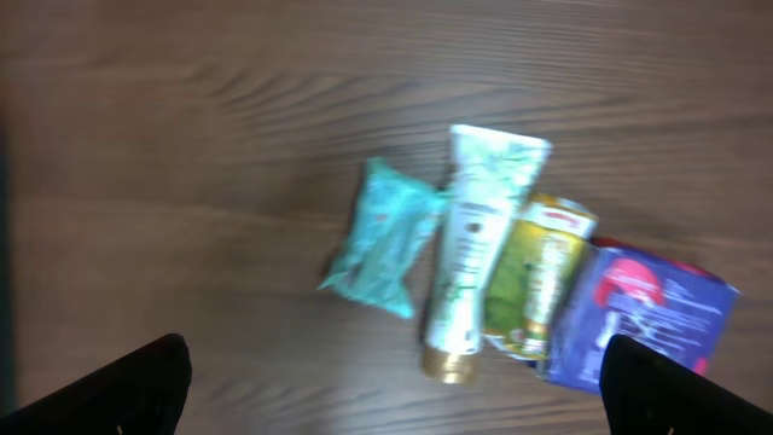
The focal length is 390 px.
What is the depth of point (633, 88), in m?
0.338
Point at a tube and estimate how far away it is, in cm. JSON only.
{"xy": [500, 157], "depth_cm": 32.2}
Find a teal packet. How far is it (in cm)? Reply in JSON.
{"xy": [401, 204], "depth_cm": 31.7}
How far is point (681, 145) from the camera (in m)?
0.345
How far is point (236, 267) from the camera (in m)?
0.352
